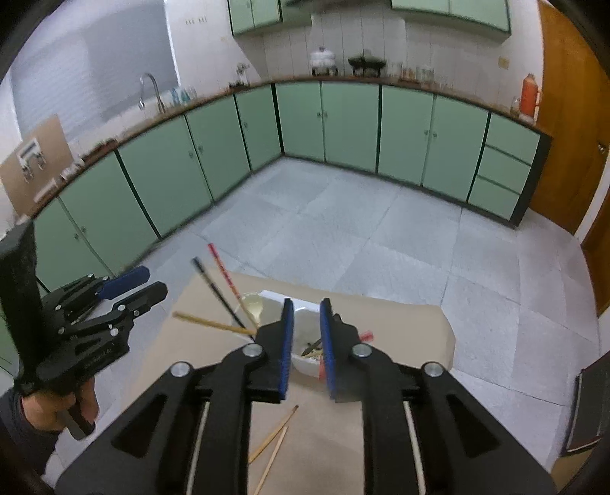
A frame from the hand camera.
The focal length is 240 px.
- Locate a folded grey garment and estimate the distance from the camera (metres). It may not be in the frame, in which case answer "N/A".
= N/A
